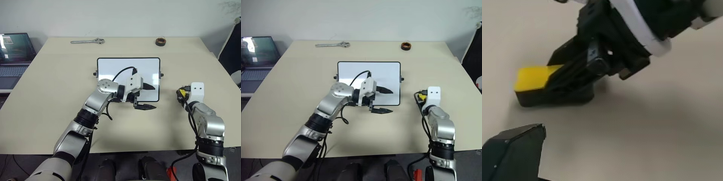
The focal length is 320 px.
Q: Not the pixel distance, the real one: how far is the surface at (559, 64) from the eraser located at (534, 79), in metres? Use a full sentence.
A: A string stretched from the surface at (559, 64) to the eraser located at (534, 79) would measure 0.026 metres.
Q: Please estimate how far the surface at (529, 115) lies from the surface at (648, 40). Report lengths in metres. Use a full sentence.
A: The Euclidean distance from the surface at (529, 115) to the surface at (648, 40) measures 0.118 metres.
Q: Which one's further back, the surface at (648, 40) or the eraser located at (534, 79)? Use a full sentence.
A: Comparing how far the surface at (648, 40) and the eraser located at (534, 79) are from the camera, the farther is the eraser located at (534, 79).
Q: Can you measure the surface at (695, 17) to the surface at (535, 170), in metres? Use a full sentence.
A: Going straight from the surface at (695, 17) to the surface at (535, 170) covers 0.176 metres.
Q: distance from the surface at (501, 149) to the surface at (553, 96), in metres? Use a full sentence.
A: The straight-line distance between the surface at (501, 149) and the surface at (553, 96) is 0.200 metres.
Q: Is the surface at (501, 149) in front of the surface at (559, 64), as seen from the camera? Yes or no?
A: yes
